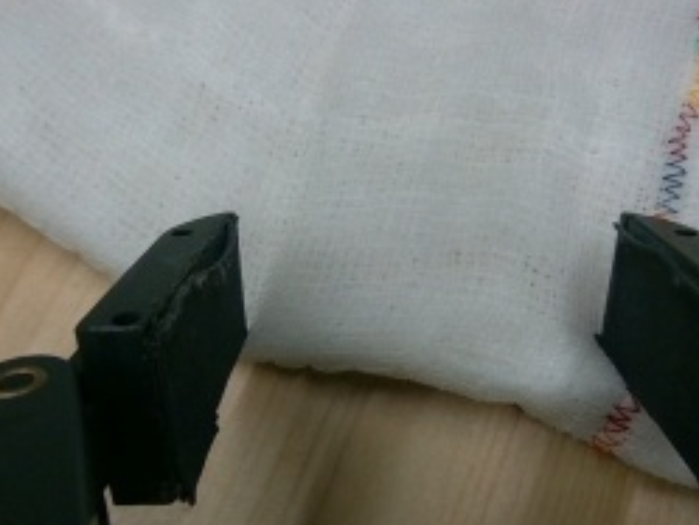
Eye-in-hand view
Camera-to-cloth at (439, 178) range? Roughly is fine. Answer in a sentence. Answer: That's 4 in.
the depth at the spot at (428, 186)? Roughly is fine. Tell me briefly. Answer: Estimated at 4 in.
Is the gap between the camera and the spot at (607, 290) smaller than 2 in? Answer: Nope
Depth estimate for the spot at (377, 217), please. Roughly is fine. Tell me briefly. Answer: About 4 in from the camera.
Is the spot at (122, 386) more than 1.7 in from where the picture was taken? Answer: Yep
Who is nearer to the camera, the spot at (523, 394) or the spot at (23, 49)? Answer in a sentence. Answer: The spot at (523, 394) is closer to the camera.
